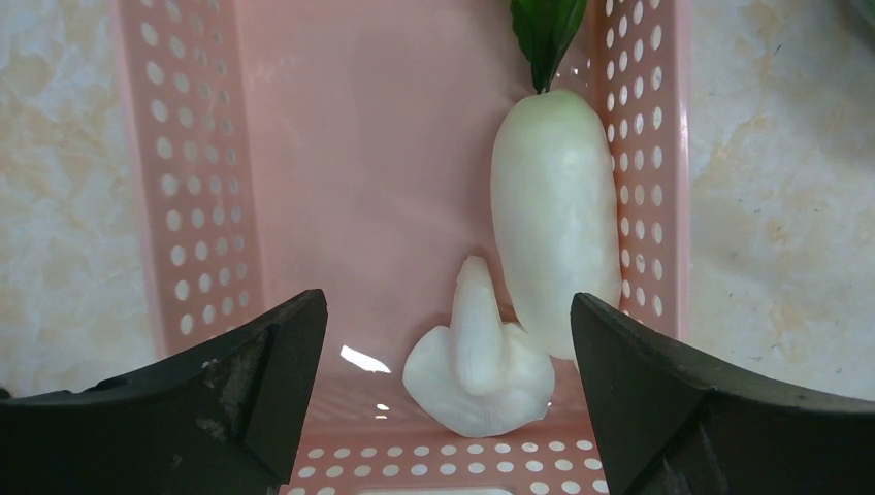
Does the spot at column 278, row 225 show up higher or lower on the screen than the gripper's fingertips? Higher.
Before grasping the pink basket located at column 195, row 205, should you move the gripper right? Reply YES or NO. NO.
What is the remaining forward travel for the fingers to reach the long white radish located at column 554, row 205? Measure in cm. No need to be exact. 6 centimeters.
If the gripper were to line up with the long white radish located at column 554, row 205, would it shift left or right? Right.
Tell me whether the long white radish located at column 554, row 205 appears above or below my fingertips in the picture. Above.
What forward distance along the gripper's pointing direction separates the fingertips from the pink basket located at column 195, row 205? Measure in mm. 58 millimeters.
